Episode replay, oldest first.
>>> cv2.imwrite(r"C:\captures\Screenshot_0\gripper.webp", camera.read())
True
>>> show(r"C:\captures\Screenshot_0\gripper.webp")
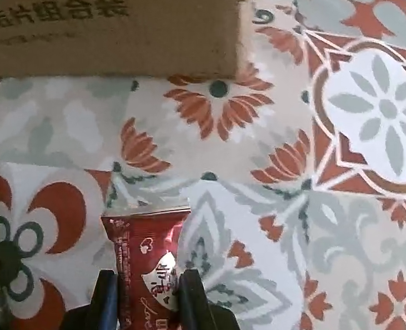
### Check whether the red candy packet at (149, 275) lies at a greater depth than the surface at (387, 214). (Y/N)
N.

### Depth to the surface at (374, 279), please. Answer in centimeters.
Roughly 13 cm.

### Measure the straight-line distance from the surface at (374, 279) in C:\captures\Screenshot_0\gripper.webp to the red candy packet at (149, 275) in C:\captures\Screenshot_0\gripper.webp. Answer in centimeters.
Roughly 10 cm.

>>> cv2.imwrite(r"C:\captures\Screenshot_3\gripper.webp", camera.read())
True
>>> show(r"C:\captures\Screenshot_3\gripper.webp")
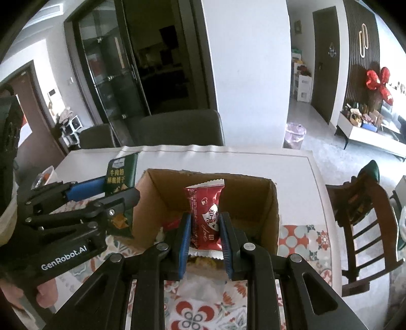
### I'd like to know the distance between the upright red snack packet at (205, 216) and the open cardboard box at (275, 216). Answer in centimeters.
Roughly 12 cm.

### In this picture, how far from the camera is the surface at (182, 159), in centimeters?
Roughly 53 cm.

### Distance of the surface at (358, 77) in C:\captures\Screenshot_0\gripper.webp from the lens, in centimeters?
Roughly 17 cm.

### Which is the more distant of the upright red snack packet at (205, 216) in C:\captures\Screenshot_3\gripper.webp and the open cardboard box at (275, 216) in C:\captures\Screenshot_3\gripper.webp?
The open cardboard box.

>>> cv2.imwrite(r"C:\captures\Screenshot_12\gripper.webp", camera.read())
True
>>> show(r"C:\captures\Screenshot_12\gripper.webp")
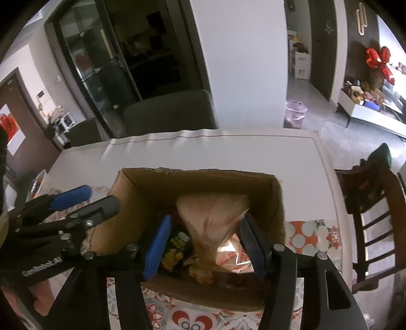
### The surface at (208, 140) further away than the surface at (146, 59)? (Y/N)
N.

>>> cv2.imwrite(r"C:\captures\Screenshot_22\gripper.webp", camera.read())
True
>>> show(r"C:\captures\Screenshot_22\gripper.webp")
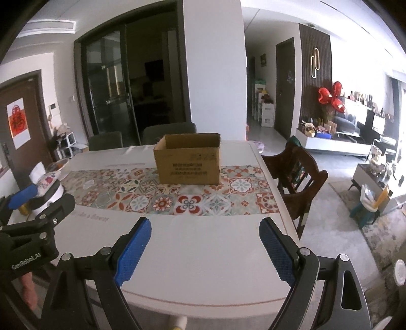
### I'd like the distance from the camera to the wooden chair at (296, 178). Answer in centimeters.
Roughly 69 cm.

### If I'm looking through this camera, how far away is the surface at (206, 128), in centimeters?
Roughly 166 cm.

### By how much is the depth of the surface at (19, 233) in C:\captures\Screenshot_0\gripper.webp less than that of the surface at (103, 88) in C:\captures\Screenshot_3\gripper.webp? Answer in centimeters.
116 cm.

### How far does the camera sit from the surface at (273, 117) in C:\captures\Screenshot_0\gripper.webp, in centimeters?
Roughly 16 cm.

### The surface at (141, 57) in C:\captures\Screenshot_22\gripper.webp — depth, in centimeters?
Roughly 135 cm.

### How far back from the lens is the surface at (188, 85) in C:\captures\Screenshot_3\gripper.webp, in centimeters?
Roughly 134 cm.

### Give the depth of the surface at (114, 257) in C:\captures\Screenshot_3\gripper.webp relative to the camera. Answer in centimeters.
Roughly 6 cm.

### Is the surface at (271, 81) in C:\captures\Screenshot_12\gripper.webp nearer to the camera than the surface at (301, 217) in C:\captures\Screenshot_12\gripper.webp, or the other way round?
The surface at (301, 217) in C:\captures\Screenshot_12\gripper.webp.

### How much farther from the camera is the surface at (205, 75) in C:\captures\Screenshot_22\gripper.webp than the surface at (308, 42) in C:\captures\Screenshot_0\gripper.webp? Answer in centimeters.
115 cm.

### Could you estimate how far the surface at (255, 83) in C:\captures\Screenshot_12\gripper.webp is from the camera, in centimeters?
Roughly 98 cm.

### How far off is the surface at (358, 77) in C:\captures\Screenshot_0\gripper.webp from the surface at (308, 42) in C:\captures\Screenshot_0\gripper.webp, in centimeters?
Roughly 3 cm.

